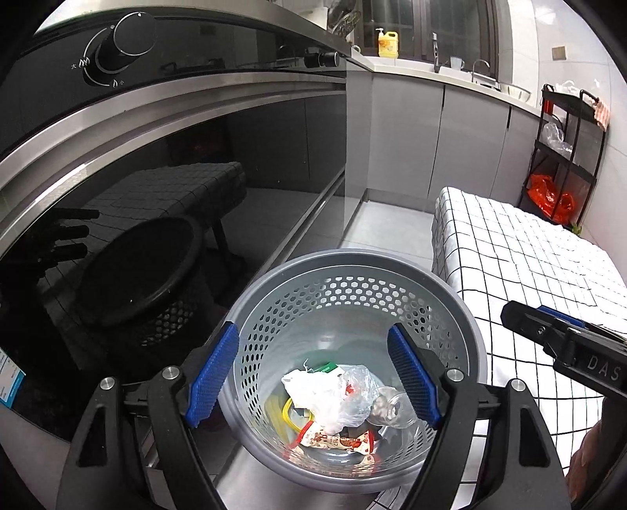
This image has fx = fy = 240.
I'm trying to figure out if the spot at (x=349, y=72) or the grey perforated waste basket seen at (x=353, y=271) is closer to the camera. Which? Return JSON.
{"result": "grey perforated waste basket seen at (x=353, y=271)"}

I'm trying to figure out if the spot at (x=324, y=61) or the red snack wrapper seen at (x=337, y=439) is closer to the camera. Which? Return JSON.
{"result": "red snack wrapper seen at (x=337, y=439)"}

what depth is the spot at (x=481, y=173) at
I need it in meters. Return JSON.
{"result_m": 0.959}

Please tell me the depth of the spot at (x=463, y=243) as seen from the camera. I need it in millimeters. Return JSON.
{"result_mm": 347}

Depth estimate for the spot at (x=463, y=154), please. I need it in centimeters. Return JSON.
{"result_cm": 95.0}

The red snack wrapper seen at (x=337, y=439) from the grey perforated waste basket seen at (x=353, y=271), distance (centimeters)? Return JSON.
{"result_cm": 25.1}

